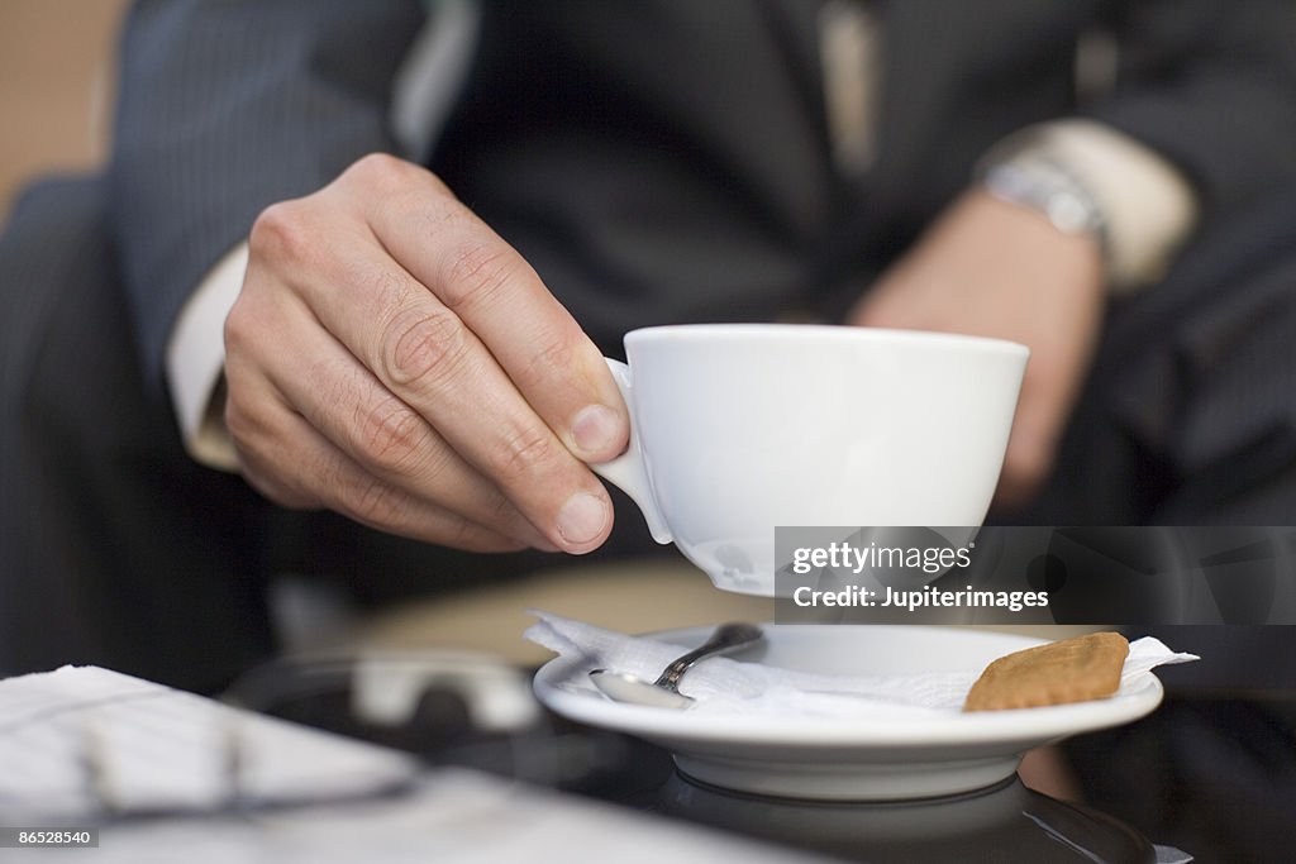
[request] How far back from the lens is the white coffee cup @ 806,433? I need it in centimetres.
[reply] Around 41.3 centimetres
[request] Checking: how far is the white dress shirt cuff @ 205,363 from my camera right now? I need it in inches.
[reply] Around 22.0 inches
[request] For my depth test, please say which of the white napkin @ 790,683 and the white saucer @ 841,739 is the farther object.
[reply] The white napkin
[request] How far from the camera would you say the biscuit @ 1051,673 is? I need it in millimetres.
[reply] Around 399 millimetres
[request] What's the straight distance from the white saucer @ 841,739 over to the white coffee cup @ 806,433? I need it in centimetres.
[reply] Around 8.0 centimetres
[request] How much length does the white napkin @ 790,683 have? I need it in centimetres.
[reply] Around 16.2 centimetres
